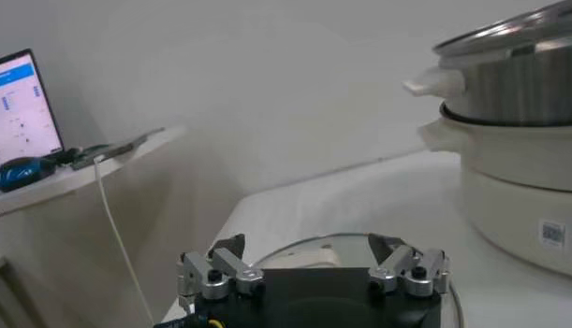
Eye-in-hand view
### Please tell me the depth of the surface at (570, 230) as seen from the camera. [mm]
242 millimetres.

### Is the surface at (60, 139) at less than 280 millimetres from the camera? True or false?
False.

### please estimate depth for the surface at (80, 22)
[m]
0.682 metres.

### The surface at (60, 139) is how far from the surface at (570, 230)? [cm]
85.0 centimetres.

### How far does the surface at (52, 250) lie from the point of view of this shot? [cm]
90.5 centimetres.

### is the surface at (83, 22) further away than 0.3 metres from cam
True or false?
True.

